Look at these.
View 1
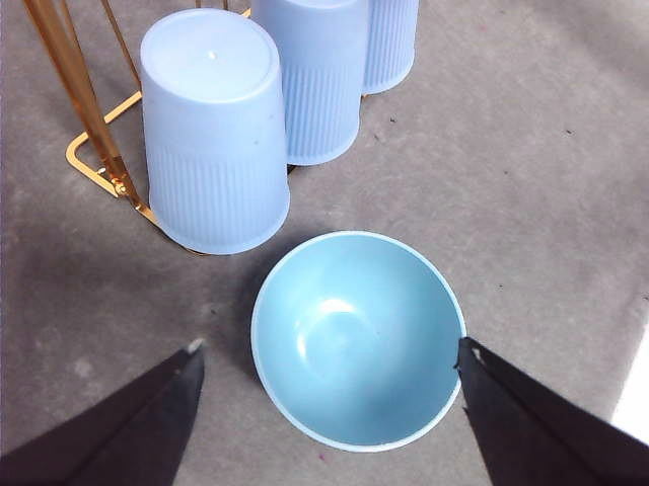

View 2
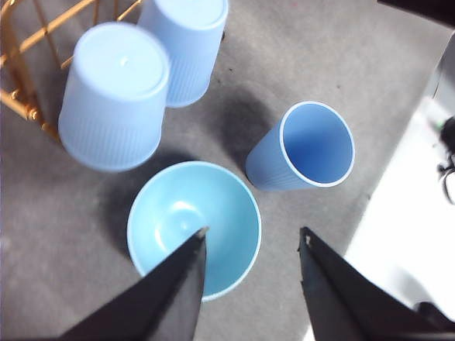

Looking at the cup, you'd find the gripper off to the left in this shot.
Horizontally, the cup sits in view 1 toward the left.
